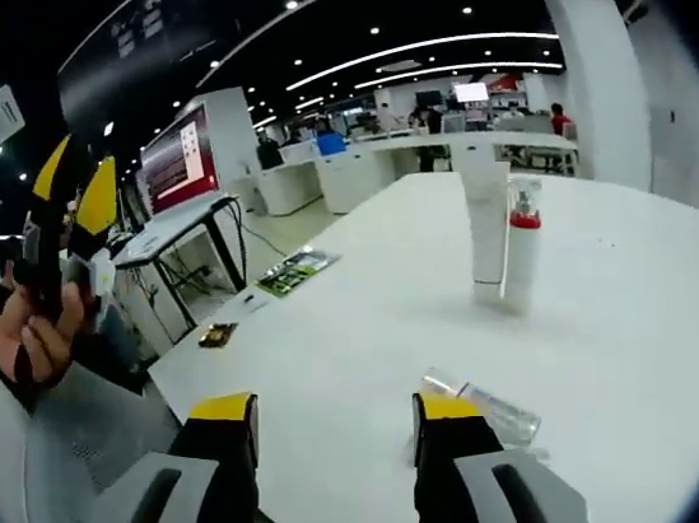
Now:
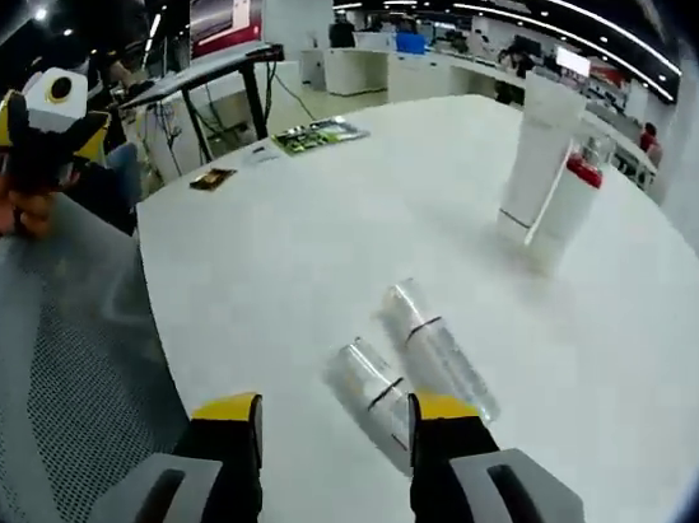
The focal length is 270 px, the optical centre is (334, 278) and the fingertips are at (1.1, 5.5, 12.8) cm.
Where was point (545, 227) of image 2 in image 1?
[511, 277]
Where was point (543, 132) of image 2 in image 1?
[484, 207]
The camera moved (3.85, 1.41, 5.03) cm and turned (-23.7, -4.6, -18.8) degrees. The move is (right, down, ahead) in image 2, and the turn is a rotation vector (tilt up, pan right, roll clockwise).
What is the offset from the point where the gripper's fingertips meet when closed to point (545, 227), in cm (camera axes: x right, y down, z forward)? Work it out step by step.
Same point in image 1: (511, 277)
Lens distortion: too large to triangulate
Depth ≈ 19.5 cm
Right of the camera ≈ 20.0 cm
Down from the camera ≈ -4.9 cm
From the fingertips = (right, down, depth) - fingertips = (20.0, -4.9, 19.5) - (1.1, 5.5, 12.8) = (18.9, -10.4, 6.7) cm
Would the fingertips close on that exact spot? no
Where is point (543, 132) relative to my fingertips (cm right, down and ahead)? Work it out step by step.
Same point in image 1: (484, 207)
Lens distortion: too large to triangulate
Depth ≈ 15.7 cm
Right of the camera ≈ 18.3 cm
Down from the camera ≈ -12.8 cm
From the fingertips = (right, down, depth) - fingertips = (18.3, -12.8, 15.7) - (1.1, 5.5, 12.8) = (17.2, -18.3, 2.9) cm
Would the fingertips close on that exact spot? no
